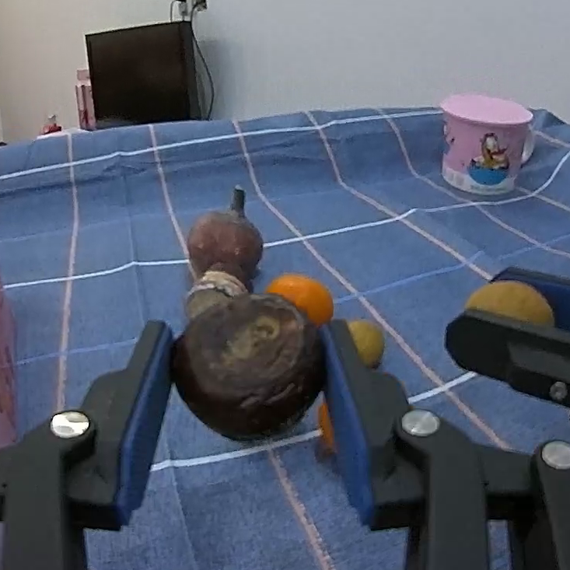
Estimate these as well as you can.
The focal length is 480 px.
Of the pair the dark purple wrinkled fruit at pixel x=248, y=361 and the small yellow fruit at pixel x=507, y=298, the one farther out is the small yellow fruit.
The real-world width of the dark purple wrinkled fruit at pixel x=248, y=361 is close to 3.5 cm.
